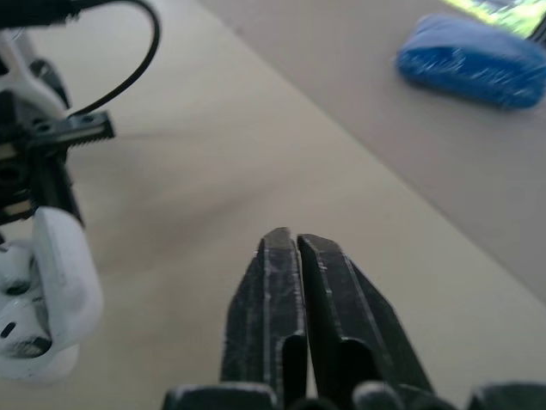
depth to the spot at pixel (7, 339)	0.11 metres.
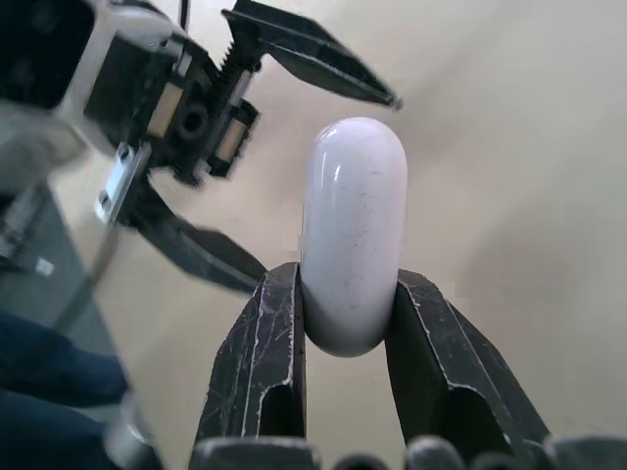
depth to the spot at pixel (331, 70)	0.12 metres.
